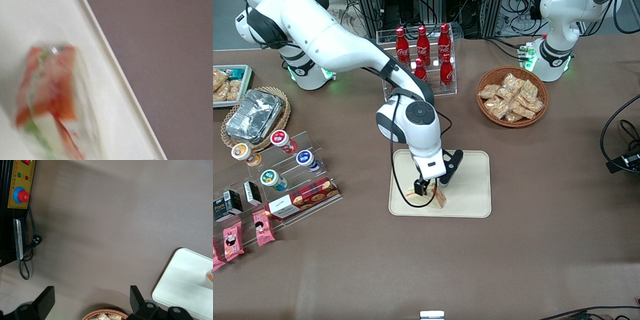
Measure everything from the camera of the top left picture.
- What's the difference between how far the point at (156, 0) is and how far the sandwich at (56, 116) is from the camera?
- around 0.094 m
- Out of the point at (51, 51) and the point at (206, 111), which one is the farther away?
- the point at (206, 111)
- What distance separates the point at (51, 51) from the sandwich at (56, 116)?
- around 0.087 m
- depth of the point at (131, 78)
- around 0.309 m
- From the camera, how far is the point at (57, 11)?
- around 0.284 m
